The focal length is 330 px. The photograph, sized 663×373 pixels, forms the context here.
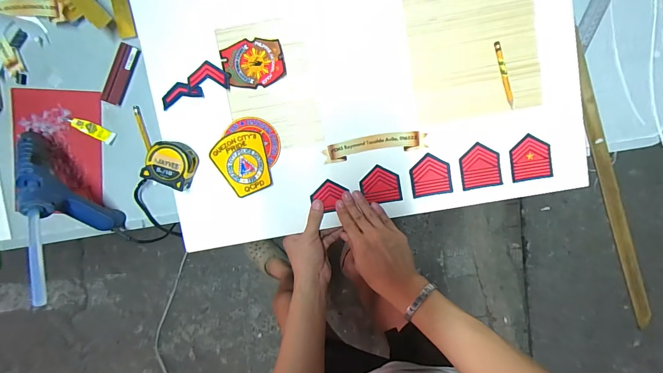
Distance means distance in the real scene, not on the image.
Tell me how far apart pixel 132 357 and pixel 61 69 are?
127.1 cm

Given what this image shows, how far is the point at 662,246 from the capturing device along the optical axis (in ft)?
4.231

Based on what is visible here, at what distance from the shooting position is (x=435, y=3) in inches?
20.13

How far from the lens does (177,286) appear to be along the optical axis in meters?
1.287

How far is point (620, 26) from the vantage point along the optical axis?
51.7cm

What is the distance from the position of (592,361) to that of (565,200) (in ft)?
2.233

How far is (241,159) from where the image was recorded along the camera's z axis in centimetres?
53.2

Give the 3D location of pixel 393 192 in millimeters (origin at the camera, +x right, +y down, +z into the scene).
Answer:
(100, 9, 539)

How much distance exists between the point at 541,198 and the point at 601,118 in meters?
0.831

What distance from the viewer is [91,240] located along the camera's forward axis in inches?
48.13

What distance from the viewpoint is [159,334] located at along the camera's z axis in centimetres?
132.1

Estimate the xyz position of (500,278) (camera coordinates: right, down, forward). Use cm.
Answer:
(65.2, 35.6, 129.3)

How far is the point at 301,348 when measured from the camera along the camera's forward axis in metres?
0.430

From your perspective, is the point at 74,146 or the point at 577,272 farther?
the point at 577,272

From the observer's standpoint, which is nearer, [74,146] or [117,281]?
[74,146]

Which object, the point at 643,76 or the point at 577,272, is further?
the point at 577,272

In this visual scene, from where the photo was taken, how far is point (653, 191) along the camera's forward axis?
124.8 centimetres

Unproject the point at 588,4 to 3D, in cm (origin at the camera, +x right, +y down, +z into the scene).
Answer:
(39.6, -28.0, 51.4)

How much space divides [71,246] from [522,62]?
1.460 meters

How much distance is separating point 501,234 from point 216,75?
1.171 m

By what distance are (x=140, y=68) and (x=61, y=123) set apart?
6.31 inches
